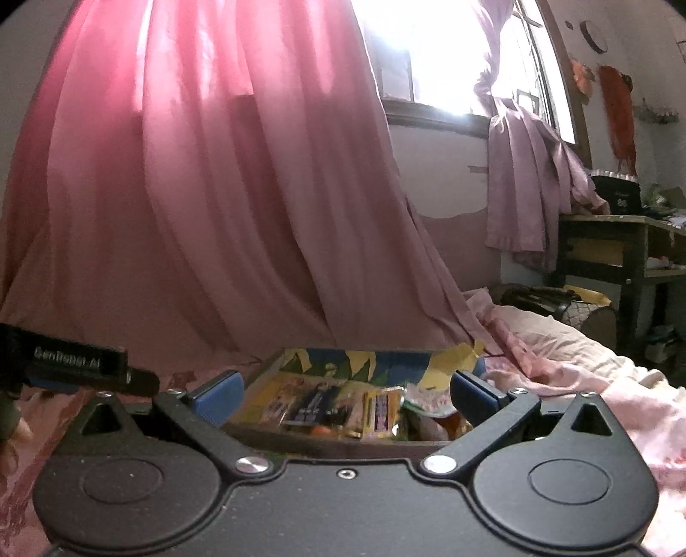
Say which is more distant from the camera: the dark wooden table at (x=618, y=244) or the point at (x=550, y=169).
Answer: the point at (x=550, y=169)
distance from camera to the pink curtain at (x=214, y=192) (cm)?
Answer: 59.4 cm
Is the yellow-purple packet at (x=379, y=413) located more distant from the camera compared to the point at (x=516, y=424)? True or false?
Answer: true
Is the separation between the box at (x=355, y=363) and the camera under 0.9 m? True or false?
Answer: true
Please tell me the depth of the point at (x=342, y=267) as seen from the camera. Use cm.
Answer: 69.4 cm
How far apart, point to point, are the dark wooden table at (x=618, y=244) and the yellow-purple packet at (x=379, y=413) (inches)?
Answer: 30.3 in
